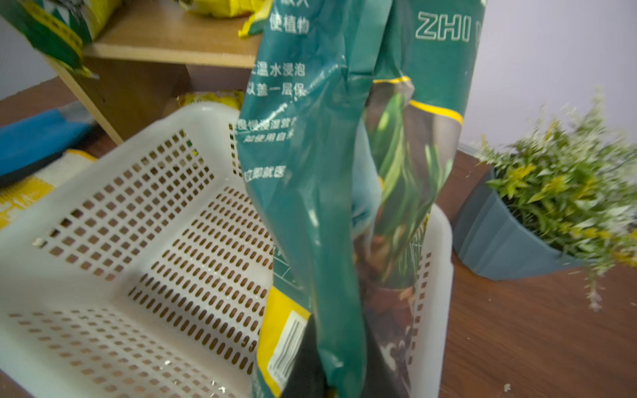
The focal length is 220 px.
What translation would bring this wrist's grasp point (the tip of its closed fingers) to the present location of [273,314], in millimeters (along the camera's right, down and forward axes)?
(-23, -4, 2)

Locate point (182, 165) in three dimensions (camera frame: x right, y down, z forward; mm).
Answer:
(-192, -44, 301)

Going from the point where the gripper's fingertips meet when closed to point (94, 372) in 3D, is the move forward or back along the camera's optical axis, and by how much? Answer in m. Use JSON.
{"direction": "forward", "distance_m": 0.065}

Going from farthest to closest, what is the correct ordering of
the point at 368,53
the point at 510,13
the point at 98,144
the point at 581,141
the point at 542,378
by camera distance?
the point at 98,144, the point at 510,13, the point at 542,378, the point at 581,141, the point at 368,53

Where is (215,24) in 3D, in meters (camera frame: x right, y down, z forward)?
(-0.143, -0.213, 0.289)

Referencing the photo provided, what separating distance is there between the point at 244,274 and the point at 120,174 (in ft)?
0.559

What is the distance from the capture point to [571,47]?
0.321 metres

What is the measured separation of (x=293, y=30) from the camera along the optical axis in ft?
0.304

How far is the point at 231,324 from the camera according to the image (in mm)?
255

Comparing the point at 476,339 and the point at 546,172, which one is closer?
the point at 546,172

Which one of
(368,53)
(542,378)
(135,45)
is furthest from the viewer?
(542,378)

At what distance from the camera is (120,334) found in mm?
214

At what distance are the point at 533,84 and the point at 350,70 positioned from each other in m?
0.449

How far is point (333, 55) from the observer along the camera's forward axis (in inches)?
3.64

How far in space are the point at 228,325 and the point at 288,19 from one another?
0.278 m

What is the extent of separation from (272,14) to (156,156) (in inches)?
10.28

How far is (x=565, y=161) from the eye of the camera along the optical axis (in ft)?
0.663

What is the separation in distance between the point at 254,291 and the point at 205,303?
5.6cm

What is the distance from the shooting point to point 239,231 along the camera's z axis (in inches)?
12.79

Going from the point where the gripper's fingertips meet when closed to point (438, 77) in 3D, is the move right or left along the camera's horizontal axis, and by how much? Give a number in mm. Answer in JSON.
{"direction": "right", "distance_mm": 49}

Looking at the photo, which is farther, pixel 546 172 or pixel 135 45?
pixel 135 45

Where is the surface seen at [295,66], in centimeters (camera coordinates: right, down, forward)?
(-1.3, -5.4, 9.6)

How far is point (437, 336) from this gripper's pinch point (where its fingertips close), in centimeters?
13.7

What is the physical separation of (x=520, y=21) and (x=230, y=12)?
0.412 meters

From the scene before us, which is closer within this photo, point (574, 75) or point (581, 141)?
point (581, 141)

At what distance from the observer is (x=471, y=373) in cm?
27.2

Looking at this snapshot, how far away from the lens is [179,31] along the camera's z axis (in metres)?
0.270
